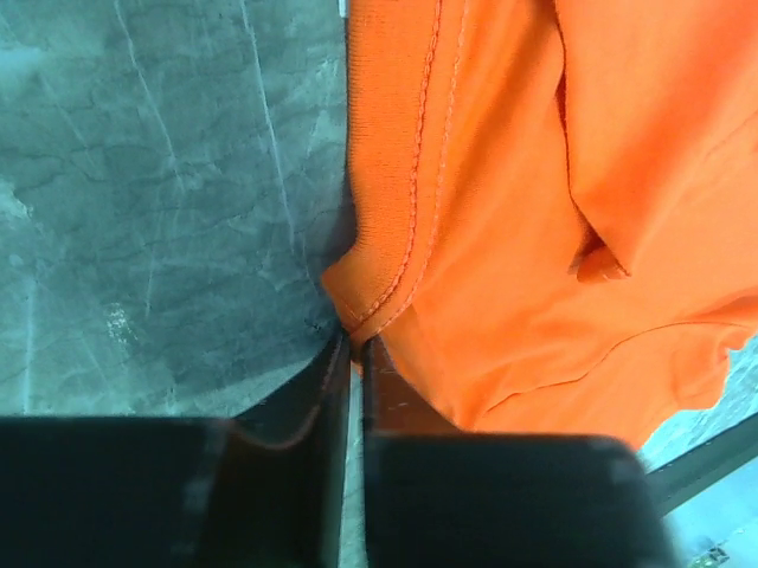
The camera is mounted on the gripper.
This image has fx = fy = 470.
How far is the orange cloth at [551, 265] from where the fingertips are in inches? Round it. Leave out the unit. 3
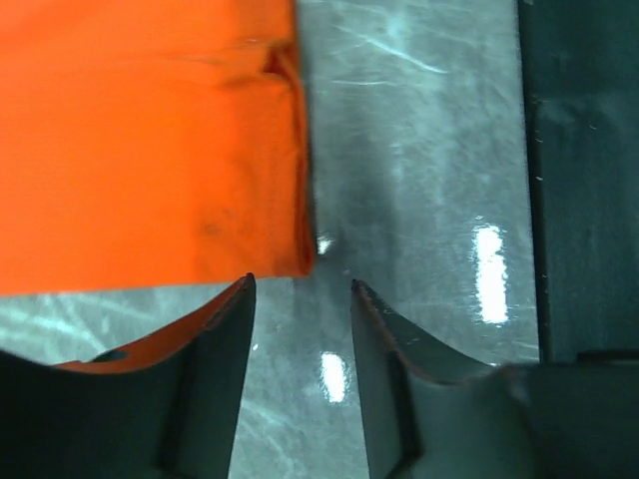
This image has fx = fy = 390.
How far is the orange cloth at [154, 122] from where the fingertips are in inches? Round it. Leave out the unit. 5
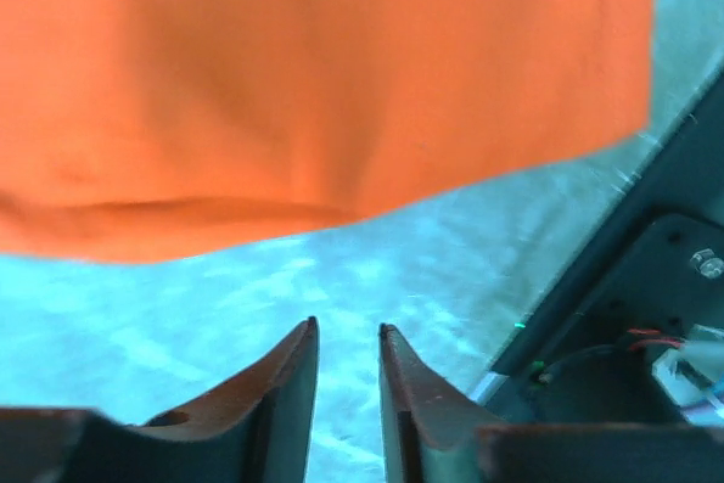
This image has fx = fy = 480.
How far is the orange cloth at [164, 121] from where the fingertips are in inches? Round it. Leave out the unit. 4
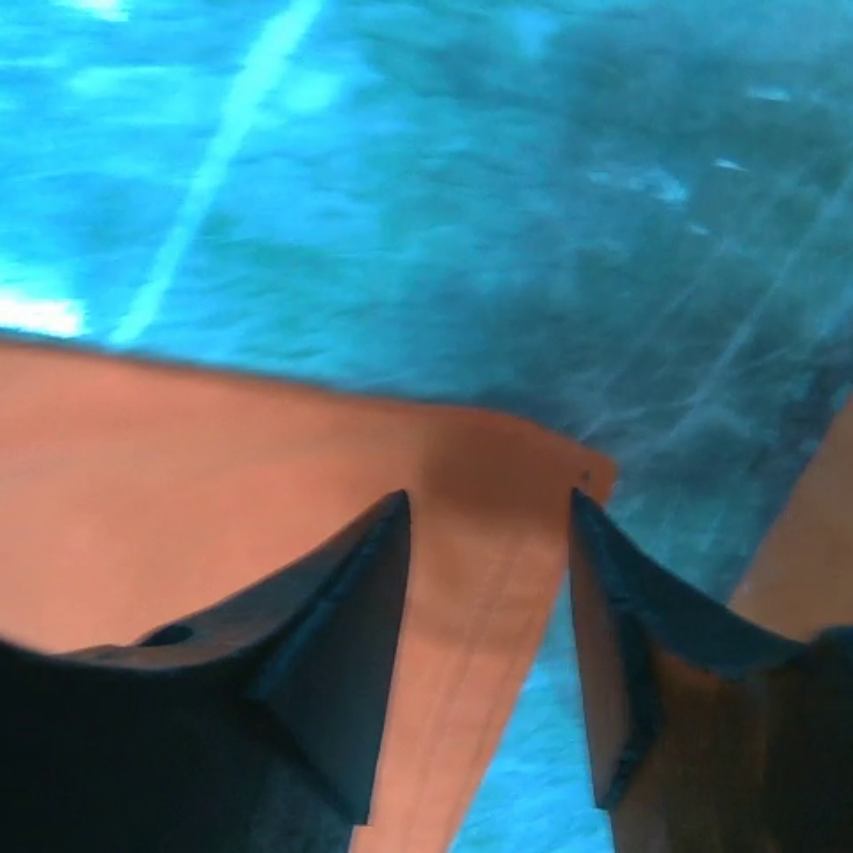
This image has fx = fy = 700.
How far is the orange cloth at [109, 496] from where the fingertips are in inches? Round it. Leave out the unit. 3
